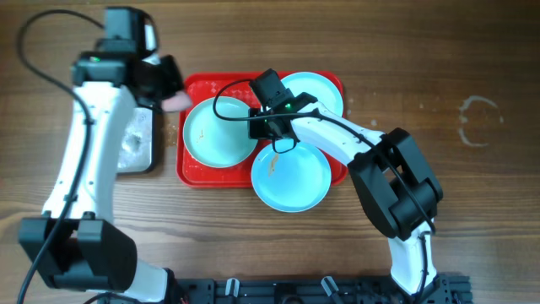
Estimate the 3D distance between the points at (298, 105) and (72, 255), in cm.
41.1
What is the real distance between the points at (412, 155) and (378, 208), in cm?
8.2
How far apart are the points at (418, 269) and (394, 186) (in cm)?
18.4
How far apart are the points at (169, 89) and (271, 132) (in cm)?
23.3
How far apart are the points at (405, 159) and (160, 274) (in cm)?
44.8
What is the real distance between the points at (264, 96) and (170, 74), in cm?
17.9
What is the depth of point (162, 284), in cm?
66.5
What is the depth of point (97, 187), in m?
0.432
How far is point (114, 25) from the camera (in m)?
0.553
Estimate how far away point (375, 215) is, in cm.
53.0
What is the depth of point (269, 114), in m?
0.803
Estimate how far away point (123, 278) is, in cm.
45.7
